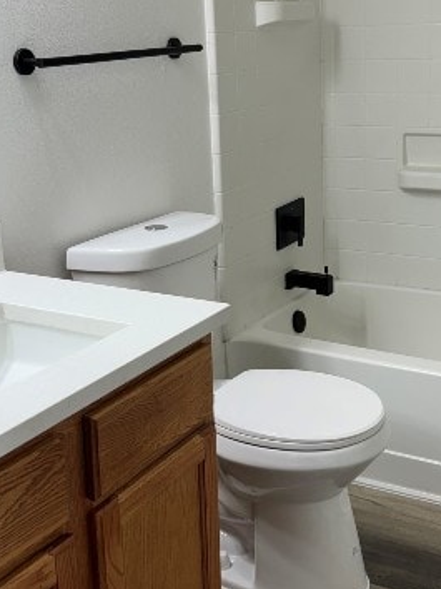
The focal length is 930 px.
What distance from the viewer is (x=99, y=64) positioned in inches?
87.9

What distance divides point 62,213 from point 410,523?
4.15 ft

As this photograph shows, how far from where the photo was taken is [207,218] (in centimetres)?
239

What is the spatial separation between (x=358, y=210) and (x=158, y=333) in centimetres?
189

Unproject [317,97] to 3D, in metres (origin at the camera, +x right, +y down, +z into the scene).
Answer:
(0.34, -0.70, 3.24)

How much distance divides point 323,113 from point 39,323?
184cm

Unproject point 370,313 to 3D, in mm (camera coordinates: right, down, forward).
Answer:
(546, 68, 3362)

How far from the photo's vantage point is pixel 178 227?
2300 millimetres

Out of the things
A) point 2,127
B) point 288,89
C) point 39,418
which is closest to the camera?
point 39,418

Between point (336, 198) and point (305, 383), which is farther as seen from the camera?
point (336, 198)

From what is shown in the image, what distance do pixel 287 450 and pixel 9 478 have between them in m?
0.86

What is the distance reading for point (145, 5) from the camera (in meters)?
2.36

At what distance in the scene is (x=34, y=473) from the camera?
134 cm

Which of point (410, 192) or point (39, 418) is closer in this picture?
point (39, 418)

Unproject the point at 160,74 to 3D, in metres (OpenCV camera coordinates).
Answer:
(-0.16, -0.59, 2.45)

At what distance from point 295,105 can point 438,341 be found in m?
0.97

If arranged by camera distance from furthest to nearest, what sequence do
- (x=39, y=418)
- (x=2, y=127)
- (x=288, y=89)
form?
(x=288, y=89) → (x=2, y=127) → (x=39, y=418)

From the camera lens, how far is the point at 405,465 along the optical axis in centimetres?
269

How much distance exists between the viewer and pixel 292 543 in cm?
221

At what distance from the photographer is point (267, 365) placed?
285 centimetres

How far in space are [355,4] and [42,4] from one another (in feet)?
4.73

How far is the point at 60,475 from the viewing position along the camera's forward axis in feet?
4.58

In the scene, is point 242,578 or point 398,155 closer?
point 242,578
